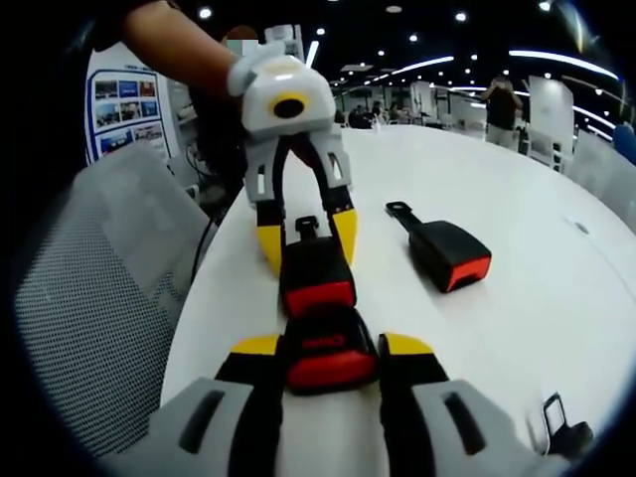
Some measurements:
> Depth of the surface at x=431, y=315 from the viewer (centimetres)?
It's 13.0 cm away.
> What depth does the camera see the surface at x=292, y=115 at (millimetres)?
The depth is 134 mm.
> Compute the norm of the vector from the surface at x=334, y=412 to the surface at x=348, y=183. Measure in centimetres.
About 17.0 cm apart.
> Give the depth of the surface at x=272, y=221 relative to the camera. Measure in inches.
Around 6.7 in.
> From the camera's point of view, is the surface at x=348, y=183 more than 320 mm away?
nope
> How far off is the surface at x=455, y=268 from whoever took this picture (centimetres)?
I'd say 12.6 cm.
